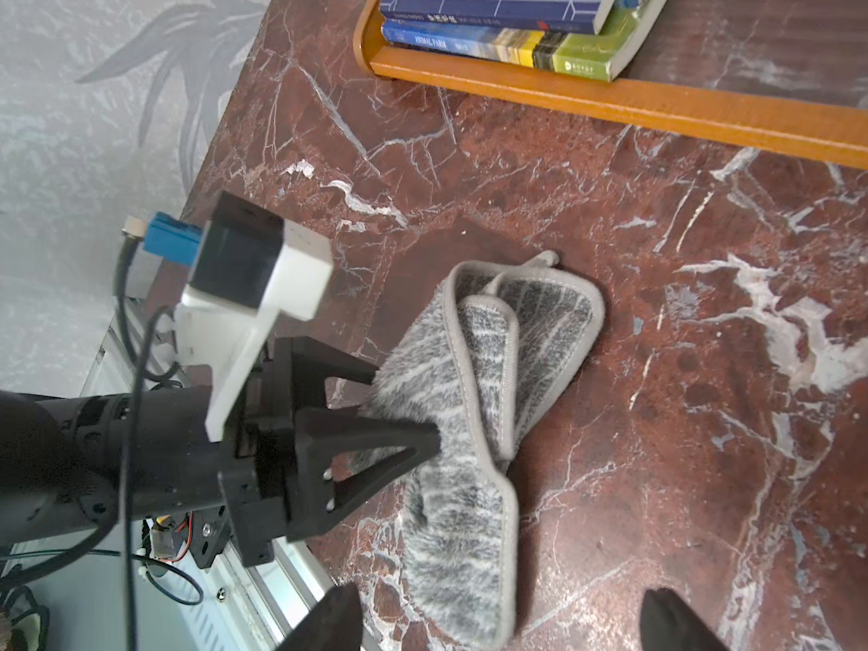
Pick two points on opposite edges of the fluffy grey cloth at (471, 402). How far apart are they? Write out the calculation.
Actual span ≈ 18.7 cm
Edges: (414, 601), (512, 266)
Apparent span = √((512 − 414)² + (601 − 266)²) = 349 px
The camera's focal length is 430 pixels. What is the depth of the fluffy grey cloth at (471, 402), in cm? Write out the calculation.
Depth = focal length × actual span ÷ apparent span = 430 × 18.7 ÷ 349 = 23.0 cm
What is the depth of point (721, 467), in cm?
18.9
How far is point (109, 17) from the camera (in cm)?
47.0
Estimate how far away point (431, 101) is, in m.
0.331
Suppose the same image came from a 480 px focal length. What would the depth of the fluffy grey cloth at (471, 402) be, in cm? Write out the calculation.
Depth = focal length × actual span ÷ apparent span = 480 × 18.7 ÷ 349 = 25.7 cm
